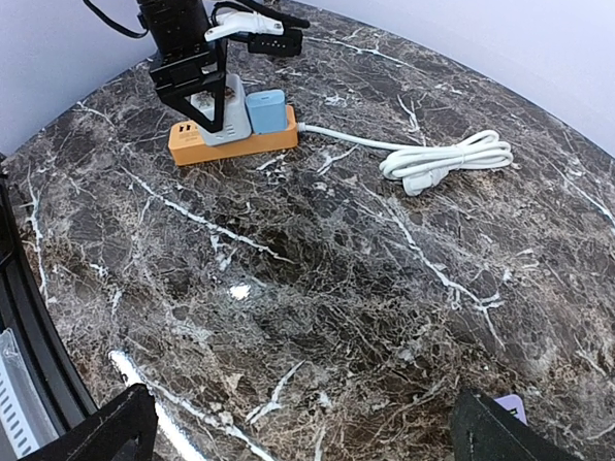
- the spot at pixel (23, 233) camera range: 15 in
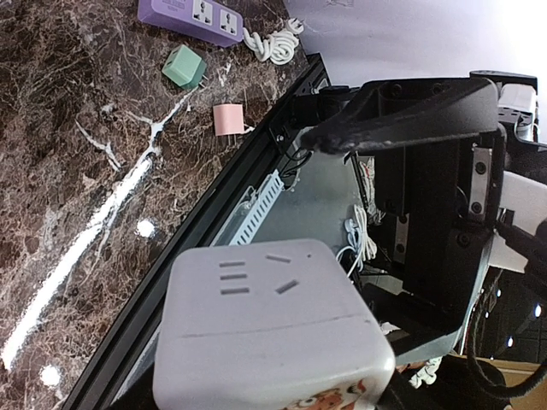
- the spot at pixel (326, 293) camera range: 3 in
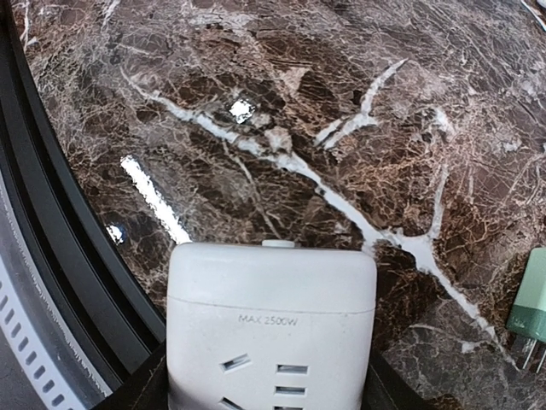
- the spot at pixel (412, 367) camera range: 4 in
